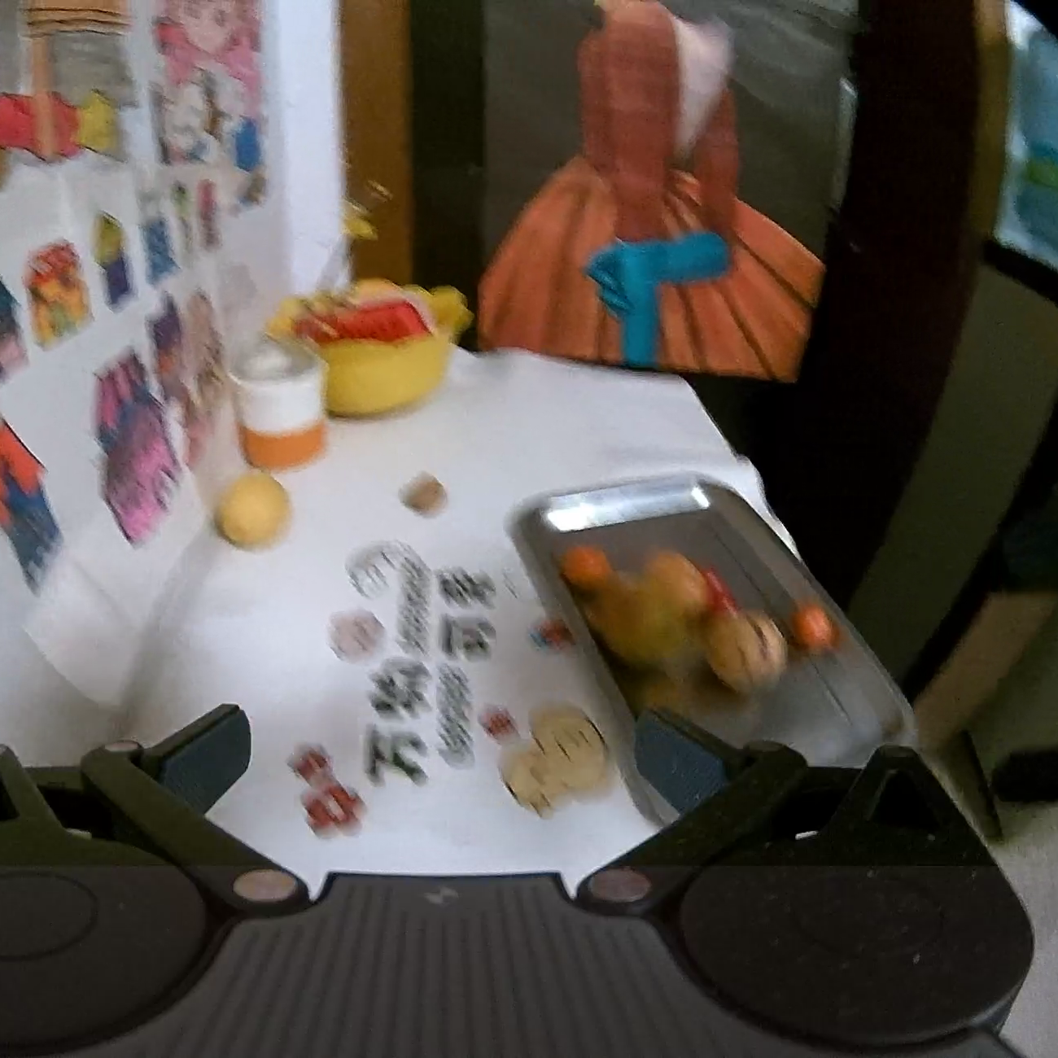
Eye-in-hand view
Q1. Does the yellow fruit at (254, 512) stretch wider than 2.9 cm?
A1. Yes.

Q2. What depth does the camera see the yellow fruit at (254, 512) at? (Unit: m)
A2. 0.440

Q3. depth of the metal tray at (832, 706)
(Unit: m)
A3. 0.336

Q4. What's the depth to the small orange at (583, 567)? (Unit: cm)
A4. 42.1

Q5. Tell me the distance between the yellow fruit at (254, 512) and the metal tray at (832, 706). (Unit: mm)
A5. 438

